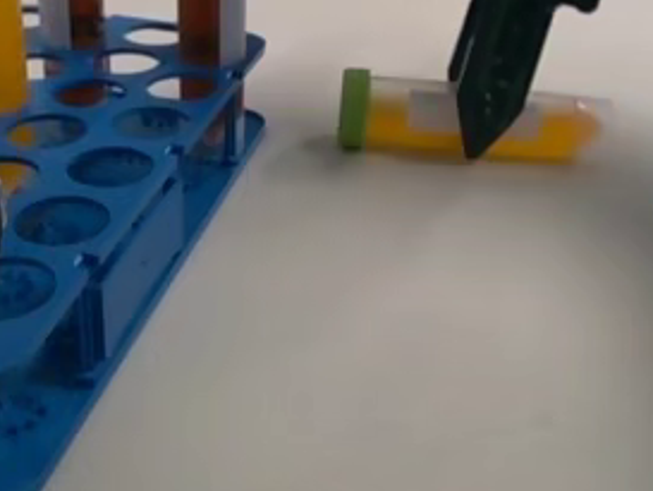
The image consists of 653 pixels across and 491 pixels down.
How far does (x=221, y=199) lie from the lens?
1.199 feet

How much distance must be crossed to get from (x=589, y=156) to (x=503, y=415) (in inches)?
6.87

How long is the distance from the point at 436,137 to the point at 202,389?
169 mm

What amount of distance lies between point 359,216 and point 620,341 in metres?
0.103

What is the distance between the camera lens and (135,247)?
0.915 feet

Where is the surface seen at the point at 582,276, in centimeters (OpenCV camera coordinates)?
(8.7, 1.0, 33.5)

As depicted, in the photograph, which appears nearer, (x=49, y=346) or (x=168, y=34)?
(x=49, y=346)

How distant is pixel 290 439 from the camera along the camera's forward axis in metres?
0.260

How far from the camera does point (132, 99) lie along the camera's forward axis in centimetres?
33.9

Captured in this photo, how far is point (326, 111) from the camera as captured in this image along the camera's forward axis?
0.439 meters

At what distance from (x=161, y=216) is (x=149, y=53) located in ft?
0.355

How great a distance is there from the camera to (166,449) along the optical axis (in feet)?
0.831

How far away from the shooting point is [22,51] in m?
0.324

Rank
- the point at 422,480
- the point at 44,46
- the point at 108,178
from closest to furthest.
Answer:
the point at 422,480
the point at 108,178
the point at 44,46

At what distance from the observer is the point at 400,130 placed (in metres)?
0.396

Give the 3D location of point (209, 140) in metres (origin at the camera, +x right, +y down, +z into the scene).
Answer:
(-0.046, -0.042, 0.369)

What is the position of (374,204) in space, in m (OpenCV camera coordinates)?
(0.018, -0.016, 0.370)

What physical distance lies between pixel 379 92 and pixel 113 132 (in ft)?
0.419

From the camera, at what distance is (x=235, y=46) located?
1.211 feet

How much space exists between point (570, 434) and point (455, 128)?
0.525 feet

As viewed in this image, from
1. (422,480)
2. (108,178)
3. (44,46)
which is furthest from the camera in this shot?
(44,46)

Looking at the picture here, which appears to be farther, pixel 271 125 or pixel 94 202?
pixel 271 125

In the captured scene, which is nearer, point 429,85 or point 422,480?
point 422,480
